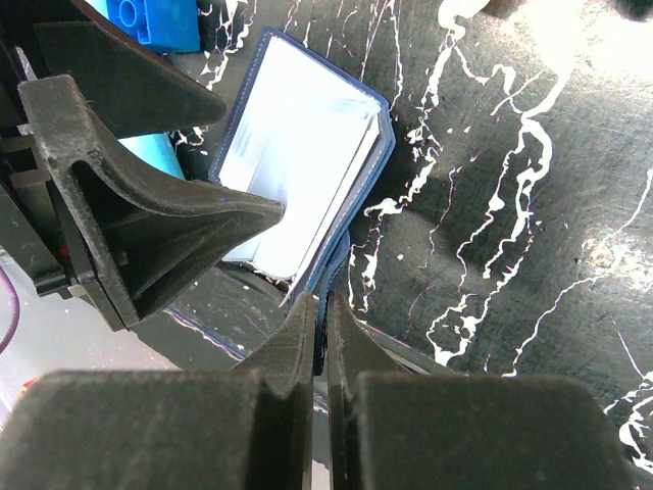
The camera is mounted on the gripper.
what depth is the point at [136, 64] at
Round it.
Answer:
Depth: 17 centimeters.
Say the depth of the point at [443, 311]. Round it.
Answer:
It's 23 centimeters away.
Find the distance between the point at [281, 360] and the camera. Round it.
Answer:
Depth: 8 centimeters.
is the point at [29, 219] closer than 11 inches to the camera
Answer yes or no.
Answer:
yes
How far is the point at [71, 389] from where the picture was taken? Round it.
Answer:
Maybe 3 centimeters.
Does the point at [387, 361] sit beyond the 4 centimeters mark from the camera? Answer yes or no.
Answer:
yes
